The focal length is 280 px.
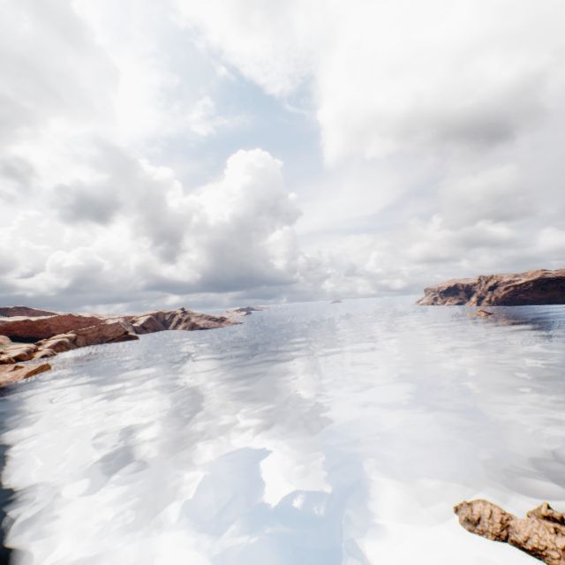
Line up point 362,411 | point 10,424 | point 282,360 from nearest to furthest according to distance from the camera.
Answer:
point 362,411 < point 10,424 < point 282,360

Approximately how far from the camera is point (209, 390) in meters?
38.7

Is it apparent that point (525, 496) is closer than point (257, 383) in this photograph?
Yes

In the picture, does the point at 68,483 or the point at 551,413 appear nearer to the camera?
the point at 68,483

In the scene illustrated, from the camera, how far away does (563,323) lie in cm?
7138

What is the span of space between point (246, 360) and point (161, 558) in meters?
42.7

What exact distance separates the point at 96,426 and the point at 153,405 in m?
6.21

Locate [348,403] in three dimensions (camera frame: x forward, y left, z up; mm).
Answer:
(30688, -7144, -13090)

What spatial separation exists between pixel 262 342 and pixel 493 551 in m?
67.9

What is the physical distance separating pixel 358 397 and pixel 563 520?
64.0 feet

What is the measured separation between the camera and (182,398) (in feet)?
119

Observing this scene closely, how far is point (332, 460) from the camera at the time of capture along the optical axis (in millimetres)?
20328

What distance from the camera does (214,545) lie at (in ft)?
45.8

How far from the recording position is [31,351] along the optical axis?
261 feet

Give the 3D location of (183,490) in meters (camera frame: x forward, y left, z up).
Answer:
(18.30, 6.43, -13.47)

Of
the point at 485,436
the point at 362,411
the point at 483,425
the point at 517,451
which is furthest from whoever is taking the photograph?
the point at 362,411

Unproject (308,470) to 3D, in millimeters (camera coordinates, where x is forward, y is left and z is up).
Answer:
(19328, -1782, -12895)

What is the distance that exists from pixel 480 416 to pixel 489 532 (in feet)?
47.3

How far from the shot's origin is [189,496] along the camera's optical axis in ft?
57.9

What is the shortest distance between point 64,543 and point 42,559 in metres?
0.97

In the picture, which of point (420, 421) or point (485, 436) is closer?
point (485, 436)

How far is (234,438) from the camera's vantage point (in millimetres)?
24625

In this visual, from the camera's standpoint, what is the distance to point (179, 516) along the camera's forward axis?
52.7 ft
